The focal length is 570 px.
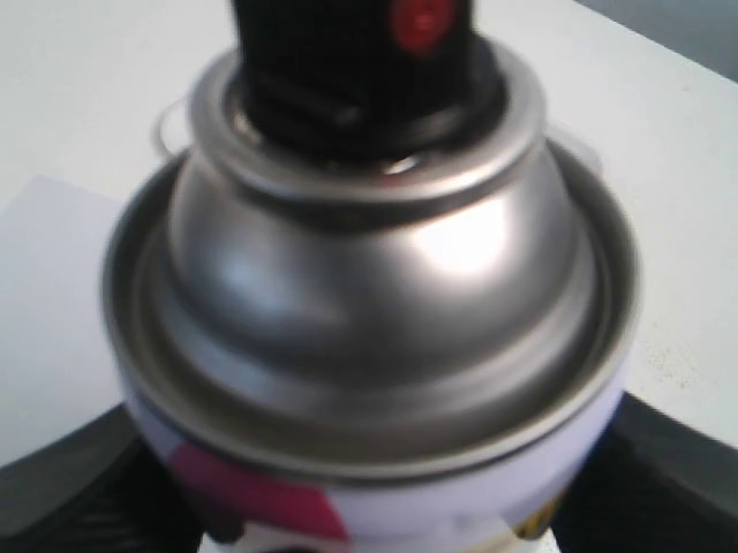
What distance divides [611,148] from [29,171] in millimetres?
408

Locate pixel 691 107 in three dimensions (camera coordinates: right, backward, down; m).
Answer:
(0.270, -0.479, -0.120)

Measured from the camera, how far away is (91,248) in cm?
33.7

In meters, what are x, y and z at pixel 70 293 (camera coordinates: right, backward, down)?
(-0.166, -0.320, 0.023)

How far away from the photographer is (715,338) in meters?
0.36

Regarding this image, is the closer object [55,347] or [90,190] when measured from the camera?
[55,347]

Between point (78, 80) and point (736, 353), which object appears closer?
point (736, 353)

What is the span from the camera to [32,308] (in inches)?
12.34

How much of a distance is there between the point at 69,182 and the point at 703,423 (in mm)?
406

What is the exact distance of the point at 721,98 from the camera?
1.611 feet

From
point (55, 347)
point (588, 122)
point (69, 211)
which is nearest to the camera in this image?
point (55, 347)

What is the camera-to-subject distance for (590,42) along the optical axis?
1.670 ft

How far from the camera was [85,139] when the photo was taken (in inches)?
14.85

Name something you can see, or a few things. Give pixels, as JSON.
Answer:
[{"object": "black nozzle", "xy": [352, 59]}]

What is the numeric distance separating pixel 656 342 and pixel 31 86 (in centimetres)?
44.5

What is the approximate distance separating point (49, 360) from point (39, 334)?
16 mm

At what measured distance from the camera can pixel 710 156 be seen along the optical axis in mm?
450

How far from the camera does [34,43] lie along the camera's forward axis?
41.8 cm
